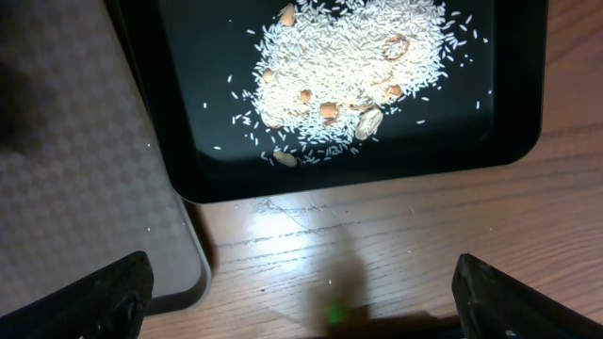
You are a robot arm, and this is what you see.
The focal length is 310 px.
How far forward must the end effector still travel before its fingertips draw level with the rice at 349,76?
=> Around 0.175 m.
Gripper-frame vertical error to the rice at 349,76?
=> 0.037 m up.
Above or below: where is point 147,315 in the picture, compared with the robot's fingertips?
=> Below.
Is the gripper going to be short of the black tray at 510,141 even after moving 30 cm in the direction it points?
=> No.
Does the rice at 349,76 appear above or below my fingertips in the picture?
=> Above.
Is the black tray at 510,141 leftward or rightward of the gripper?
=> Right.
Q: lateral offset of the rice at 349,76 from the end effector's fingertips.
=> 0.038 m right.
